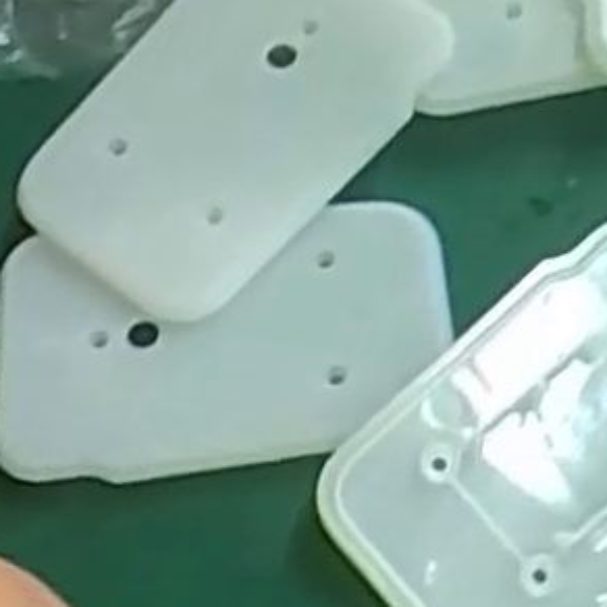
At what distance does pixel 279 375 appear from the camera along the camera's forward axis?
206 mm

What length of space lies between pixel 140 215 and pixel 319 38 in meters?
0.04

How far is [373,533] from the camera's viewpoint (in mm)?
193

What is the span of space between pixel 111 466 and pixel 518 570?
0.06 metres

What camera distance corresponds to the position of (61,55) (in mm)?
250

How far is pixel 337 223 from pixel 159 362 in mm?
35

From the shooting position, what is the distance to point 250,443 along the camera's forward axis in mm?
202

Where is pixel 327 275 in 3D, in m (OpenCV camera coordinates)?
(0.004, -0.004, 0.214)

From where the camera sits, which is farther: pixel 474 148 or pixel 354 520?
pixel 474 148

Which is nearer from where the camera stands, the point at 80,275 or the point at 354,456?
the point at 354,456

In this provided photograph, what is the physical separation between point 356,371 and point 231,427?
0.79 inches

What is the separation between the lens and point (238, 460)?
0.665ft

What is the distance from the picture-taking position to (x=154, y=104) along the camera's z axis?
0.22 metres

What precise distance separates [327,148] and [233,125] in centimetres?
1.6

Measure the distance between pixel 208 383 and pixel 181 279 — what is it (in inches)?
0.70

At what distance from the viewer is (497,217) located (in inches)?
9.14

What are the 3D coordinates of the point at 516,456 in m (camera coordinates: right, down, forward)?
(0.030, 0.022, 0.197)

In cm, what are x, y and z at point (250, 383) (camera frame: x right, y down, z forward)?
(-0.8, 1.2, 20.6)

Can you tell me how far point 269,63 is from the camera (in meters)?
0.23

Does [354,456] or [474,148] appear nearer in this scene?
[354,456]

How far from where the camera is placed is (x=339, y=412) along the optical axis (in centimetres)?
20.2
